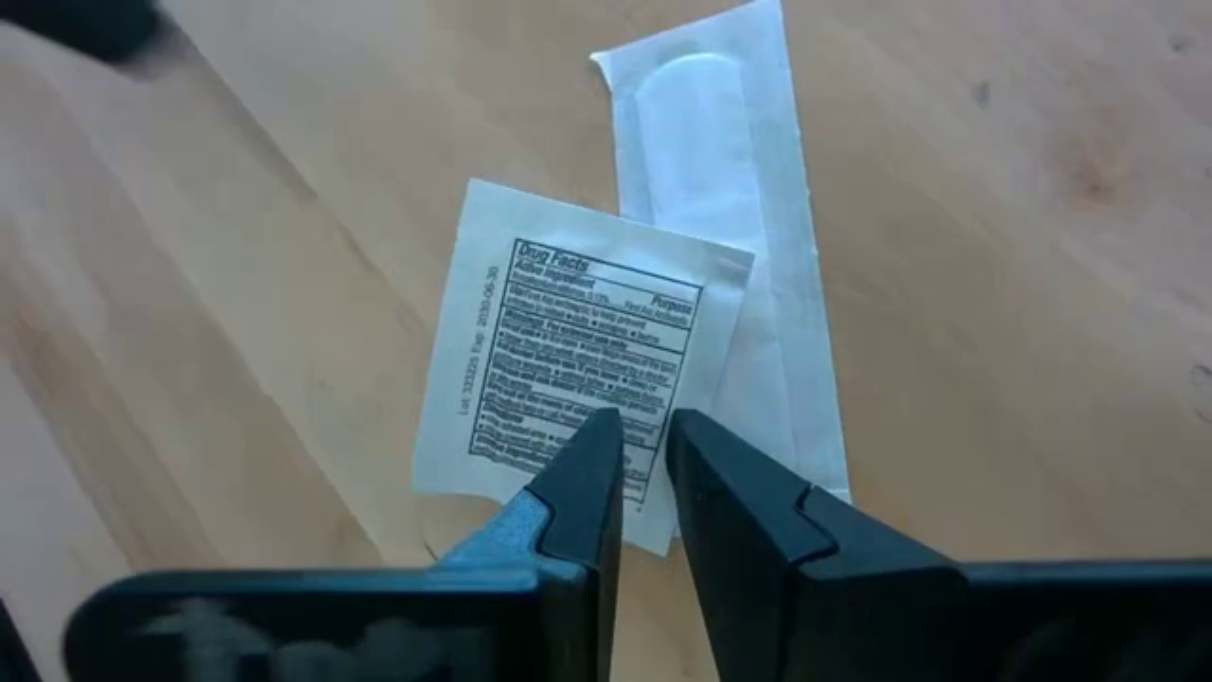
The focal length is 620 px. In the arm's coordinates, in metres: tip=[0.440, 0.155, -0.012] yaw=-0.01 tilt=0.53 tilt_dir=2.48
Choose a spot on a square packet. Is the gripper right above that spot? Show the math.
Square packet: at (576, 366)
Going straight down, the gripper lands at: (662, 442)
Gap right in the picture ≈ -0.014 m
Gap up in the picture ≈ 0.013 m
Picture right, in the arm's axes = (cos(yaw), sin(yaw)) = (cos(-0.01), sin(-0.01)) = (1.000, -0.010)
Picture up, in the arm's axes = (-sin(yaw), cos(yaw)) = (0.010, 1.000)
Move = gap right × picture right + gap up × picture up = -0.014 × (1.000, -0.010) + 0.013 × (0.010, 1.000) = (-0.014, 0.013) m
Target = tip + move = (0.440, 0.155) + (-0.014, 0.013) = (0.426, 0.168) m
Length of the move = √((-0.014)² + 0.013²) = 0.019 m
Lined up (within 0.02 m)? 0.019 < 0.02, so yes
